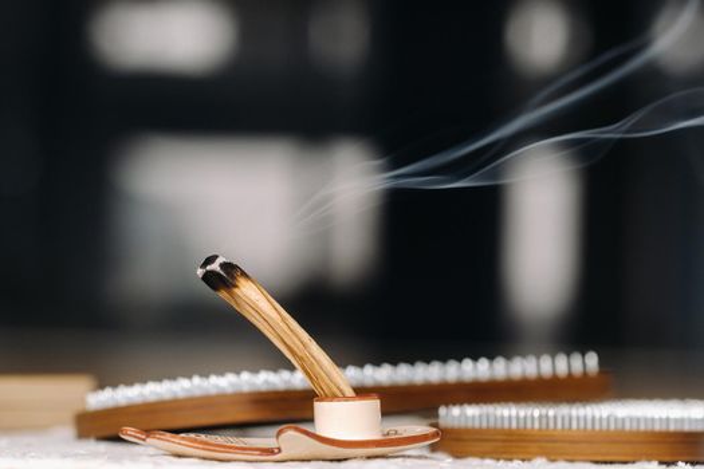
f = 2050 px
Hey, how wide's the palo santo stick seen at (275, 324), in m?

It measures about 0.01 metres.

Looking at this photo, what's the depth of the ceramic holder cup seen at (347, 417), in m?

0.65 metres.

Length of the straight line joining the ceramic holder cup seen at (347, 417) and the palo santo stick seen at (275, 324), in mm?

About 37 millimetres, straight-line.

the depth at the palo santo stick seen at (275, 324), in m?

Around 0.65 metres.

